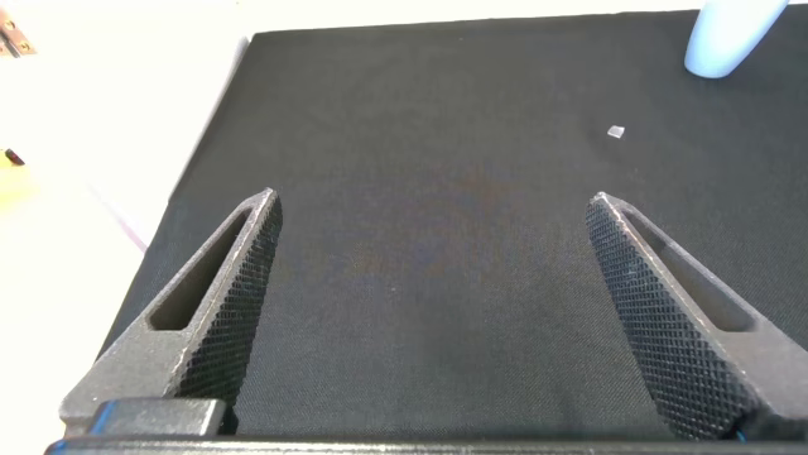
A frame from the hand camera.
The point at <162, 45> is 7.5 cm above the table.
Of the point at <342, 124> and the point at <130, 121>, the point at <342, 124> is lower.
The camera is 29.5 cm above the table.
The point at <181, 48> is 5.9 cm above the table.
